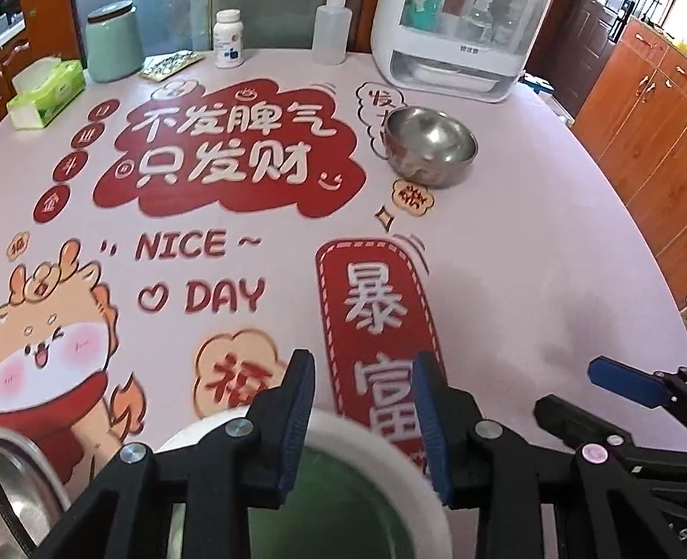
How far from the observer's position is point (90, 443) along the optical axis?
0.21m

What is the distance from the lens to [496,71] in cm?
48.8

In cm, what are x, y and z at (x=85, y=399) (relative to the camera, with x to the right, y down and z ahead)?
(-21.4, 10.0, 22.9)

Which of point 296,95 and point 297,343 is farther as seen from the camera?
point 296,95

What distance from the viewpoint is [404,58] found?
19.15 inches

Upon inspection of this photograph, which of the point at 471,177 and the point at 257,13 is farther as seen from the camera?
the point at 257,13

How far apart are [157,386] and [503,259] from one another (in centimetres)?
35.7

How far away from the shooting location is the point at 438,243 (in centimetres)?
36.2

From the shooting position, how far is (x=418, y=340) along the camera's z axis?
301mm

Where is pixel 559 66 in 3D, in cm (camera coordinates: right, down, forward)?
(183.6, -182.0, 226.2)

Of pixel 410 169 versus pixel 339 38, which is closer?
pixel 410 169

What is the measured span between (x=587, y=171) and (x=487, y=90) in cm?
23.1

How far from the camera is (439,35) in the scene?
43.5cm

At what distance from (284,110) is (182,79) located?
214mm

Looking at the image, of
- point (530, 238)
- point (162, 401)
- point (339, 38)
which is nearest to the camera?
point (162, 401)

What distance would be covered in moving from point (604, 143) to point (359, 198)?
204.7 centimetres

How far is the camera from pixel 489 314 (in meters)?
0.32

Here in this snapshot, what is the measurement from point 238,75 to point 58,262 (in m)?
0.41

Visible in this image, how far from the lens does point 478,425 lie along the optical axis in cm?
7.8

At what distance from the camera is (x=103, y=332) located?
0.26 m

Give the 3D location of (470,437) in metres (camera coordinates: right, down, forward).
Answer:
(0.029, 0.037, 0.075)

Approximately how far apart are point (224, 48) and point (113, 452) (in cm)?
58.0

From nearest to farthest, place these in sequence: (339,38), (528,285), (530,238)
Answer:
(528,285)
(530,238)
(339,38)
